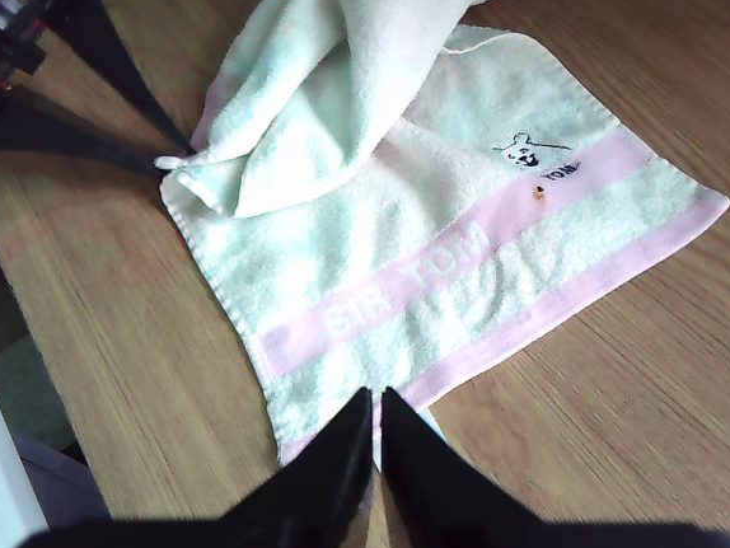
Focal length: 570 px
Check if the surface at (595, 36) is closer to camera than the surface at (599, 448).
No
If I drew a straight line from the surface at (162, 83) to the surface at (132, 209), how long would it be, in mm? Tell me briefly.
The surface at (162, 83) and the surface at (132, 209) are 86 mm apart.
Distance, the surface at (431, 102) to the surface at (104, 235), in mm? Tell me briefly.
The real-world distance between the surface at (431, 102) and the surface at (104, 235) is approximately 182 mm.
